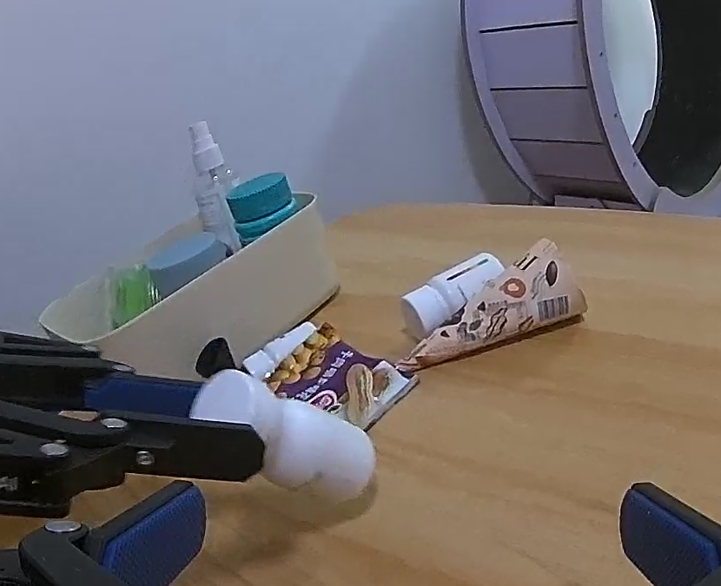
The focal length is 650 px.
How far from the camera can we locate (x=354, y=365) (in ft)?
1.11

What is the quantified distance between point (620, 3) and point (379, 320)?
58.72 inches

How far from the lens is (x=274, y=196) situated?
42.8 cm

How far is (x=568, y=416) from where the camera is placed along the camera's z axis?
27.8 centimetres

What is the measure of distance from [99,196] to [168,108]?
17.6cm

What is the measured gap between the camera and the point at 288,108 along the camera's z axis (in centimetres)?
110.3

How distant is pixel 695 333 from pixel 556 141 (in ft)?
3.01

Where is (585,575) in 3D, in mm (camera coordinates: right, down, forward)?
(78, 98, 202)

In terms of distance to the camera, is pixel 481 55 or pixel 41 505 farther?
pixel 481 55

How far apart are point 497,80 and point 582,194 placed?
0.953ft

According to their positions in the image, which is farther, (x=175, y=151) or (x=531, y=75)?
(x=531, y=75)

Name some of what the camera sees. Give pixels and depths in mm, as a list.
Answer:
- cream container [255, 286]: 402 mm

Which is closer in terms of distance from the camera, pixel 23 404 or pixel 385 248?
pixel 23 404

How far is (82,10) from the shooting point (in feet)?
2.78

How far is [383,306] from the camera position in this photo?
0.42m

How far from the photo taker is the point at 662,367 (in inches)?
11.13

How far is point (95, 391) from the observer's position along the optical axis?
9.25 inches

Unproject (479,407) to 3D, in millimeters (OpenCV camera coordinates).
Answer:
(56, 55, 303)
